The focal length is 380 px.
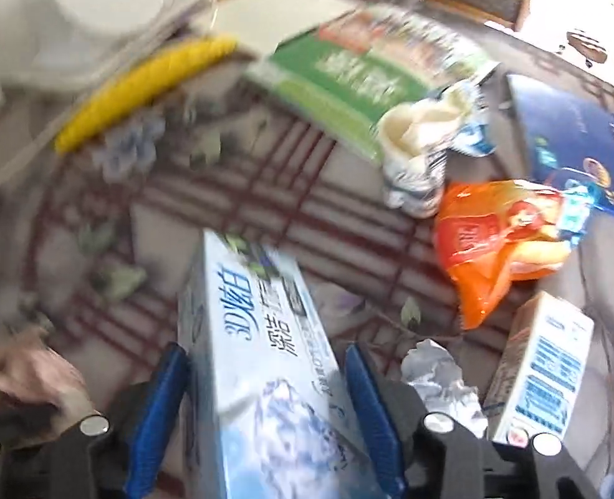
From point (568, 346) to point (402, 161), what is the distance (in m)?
0.164

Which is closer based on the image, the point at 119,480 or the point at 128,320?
the point at 119,480

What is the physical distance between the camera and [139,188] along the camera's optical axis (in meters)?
0.303

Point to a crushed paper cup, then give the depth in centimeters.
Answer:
(418, 156), 22.4 centimeters

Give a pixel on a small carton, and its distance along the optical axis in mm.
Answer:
(543, 368), 198 mm

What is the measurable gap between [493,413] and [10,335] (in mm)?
354

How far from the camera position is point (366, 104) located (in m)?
0.337

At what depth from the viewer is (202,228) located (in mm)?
284

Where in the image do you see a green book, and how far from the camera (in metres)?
[362, 68], 0.362 metres

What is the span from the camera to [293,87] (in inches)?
13.58

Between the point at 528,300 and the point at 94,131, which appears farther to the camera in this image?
the point at 94,131

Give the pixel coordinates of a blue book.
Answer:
[599, 156]

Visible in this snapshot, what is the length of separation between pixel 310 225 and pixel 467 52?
315 mm

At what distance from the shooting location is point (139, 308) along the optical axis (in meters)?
0.253

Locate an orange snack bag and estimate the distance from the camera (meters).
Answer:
[493, 243], 0.242 meters

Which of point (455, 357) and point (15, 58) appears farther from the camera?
point (15, 58)

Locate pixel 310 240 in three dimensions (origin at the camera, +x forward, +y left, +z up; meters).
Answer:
(0.281, -0.003, 0.007)

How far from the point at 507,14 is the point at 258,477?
2078 mm

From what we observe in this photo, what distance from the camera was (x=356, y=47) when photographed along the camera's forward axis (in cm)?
38.3

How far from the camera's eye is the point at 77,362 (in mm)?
230

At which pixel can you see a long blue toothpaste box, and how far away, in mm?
[275,399], 97 mm

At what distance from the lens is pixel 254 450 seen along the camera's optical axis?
0.081 metres

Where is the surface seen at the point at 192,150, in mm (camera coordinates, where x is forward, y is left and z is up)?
(324, 101, 89)
